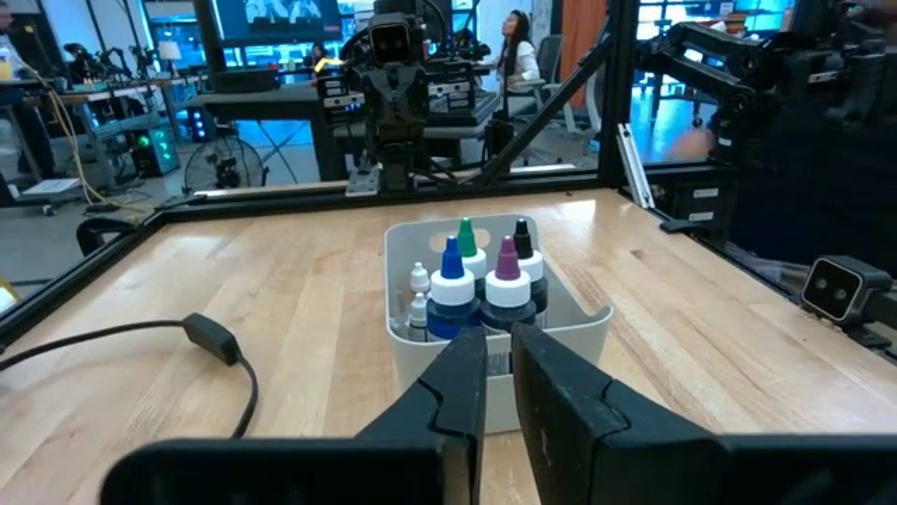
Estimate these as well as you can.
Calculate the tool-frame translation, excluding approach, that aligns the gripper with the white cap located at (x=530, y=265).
Right 3.9 centimetres, down 4.9 centimetres.

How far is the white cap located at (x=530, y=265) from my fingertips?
Approximately 18.5 centimetres.

